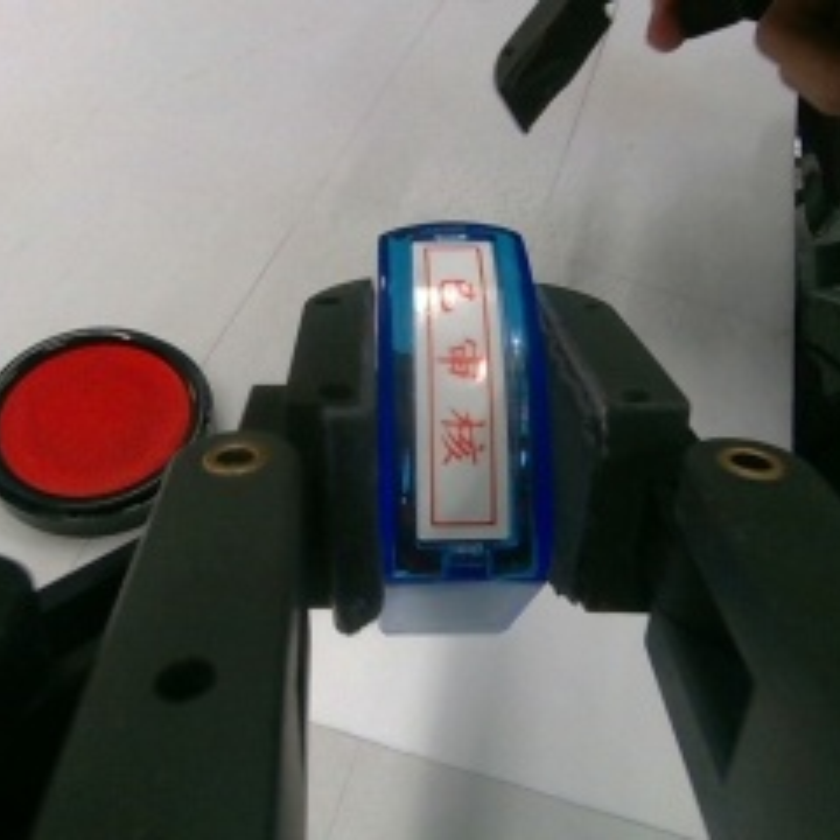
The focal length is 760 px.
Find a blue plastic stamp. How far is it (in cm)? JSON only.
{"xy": [463, 362], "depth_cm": 10.1}
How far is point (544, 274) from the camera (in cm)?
30.0
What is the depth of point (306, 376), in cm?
9.1
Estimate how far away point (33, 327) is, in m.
0.26
